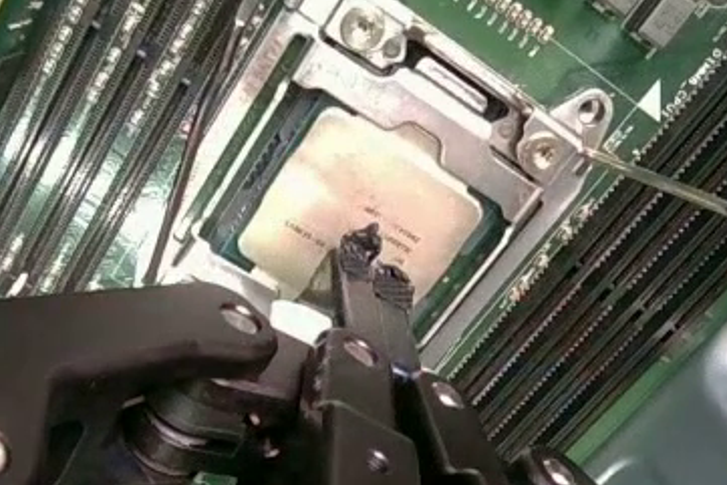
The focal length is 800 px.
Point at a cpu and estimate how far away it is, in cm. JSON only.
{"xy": [333, 188], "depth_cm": 16.9}
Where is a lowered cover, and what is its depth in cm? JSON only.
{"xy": [433, 55], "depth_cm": 16.1}
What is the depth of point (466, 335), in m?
0.19
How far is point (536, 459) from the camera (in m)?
0.12
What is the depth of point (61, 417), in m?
0.09
